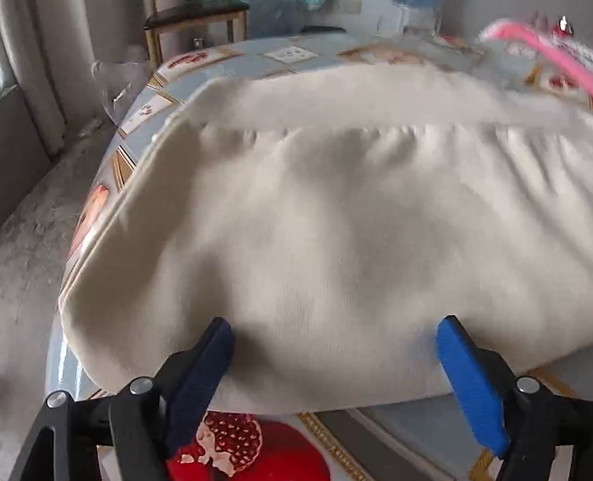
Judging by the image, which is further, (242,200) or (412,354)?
(242,200)

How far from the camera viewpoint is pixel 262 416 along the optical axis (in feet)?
0.395

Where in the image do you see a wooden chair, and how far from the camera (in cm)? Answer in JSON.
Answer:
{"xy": [192, 6], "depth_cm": 106.2}

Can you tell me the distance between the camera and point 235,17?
0.986m

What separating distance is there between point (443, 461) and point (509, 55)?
65.0 cm

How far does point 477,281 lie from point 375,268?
0.164 feet

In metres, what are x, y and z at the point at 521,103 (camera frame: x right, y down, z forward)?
(0.213, -0.135, 0.236)

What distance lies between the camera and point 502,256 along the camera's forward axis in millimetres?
140

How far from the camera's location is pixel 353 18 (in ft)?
5.058

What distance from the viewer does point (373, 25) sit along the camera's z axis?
157.9 cm

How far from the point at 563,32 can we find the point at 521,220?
3.767ft

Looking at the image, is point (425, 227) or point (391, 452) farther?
point (425, 227)

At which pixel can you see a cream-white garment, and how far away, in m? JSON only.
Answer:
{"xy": [343, 230], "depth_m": 0.152}

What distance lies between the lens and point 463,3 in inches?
54.77

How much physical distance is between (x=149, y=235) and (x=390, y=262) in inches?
4.54

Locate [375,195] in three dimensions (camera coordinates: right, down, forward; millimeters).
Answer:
(42, -24, 169)

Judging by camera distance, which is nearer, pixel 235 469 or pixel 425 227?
pixel 235 469

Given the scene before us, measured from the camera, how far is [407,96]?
232 mm

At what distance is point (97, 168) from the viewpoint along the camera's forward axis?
1.008 m
